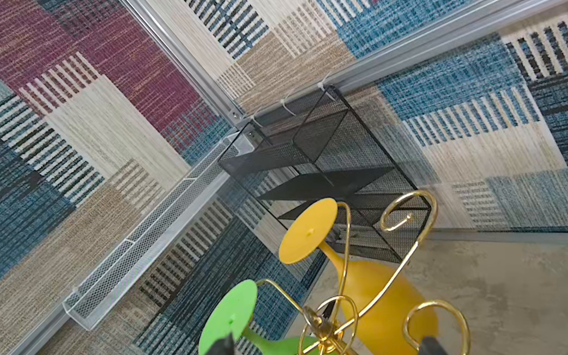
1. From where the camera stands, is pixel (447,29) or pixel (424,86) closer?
Pixel (447,29)
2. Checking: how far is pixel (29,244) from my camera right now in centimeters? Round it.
73 cm
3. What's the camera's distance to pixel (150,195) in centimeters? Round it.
84 cm
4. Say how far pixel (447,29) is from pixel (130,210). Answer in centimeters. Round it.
70 cm
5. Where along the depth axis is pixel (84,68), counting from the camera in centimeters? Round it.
79 cm
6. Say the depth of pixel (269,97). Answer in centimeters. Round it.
81 cm
